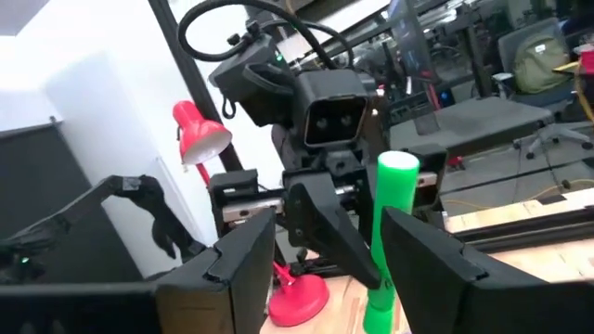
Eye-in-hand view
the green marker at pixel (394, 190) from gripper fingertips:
4.4 cm.
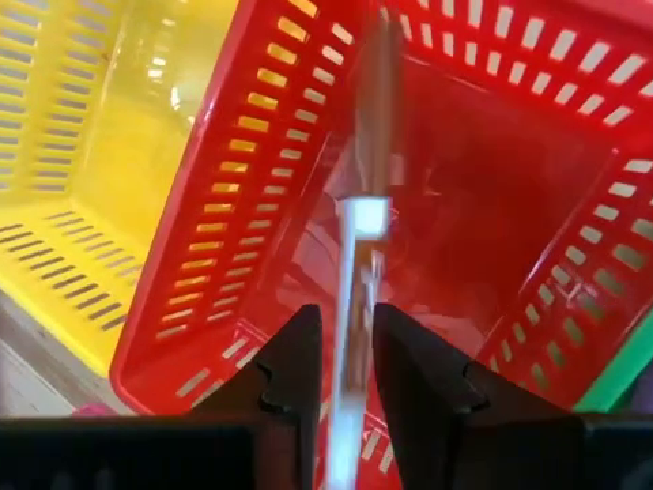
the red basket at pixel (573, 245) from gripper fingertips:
7.4 cm.
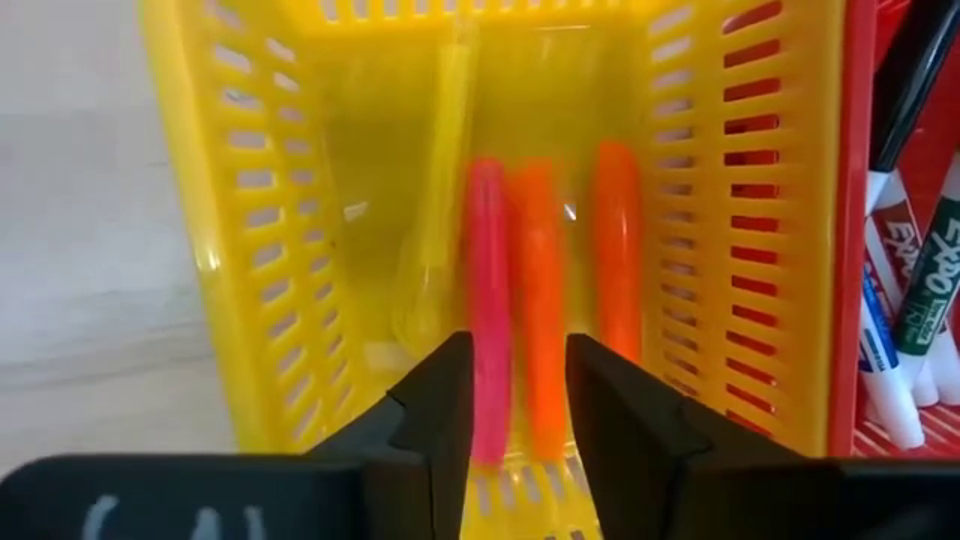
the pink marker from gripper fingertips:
2.4 cm.
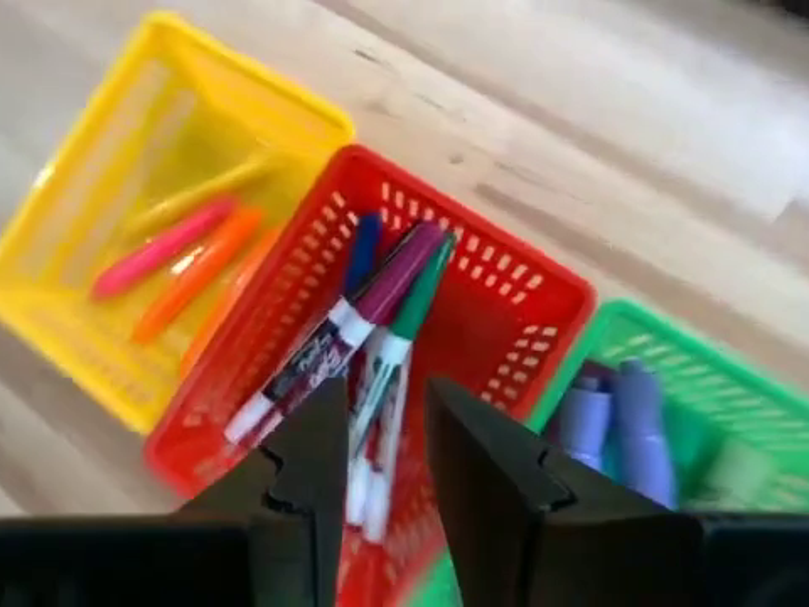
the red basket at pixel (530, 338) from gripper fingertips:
13.7 cm.
